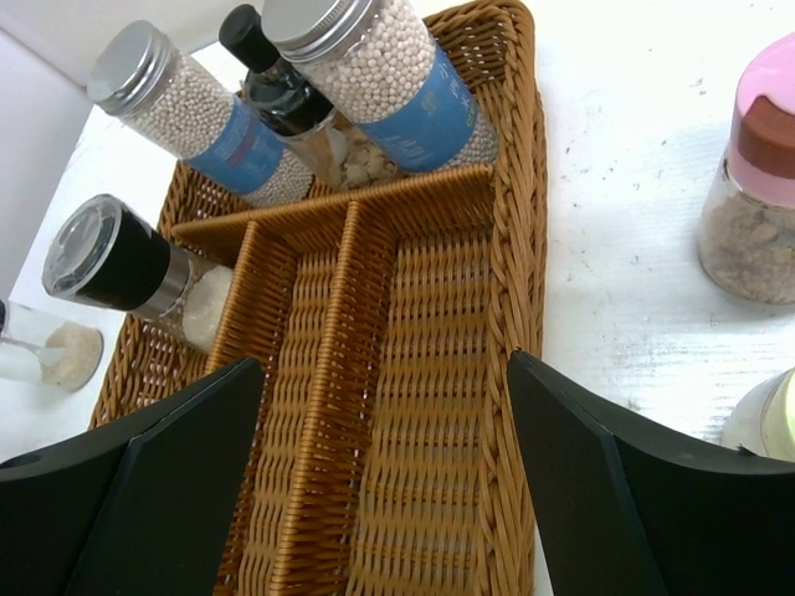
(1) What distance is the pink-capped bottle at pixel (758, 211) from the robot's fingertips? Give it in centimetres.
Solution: 14.5 cm
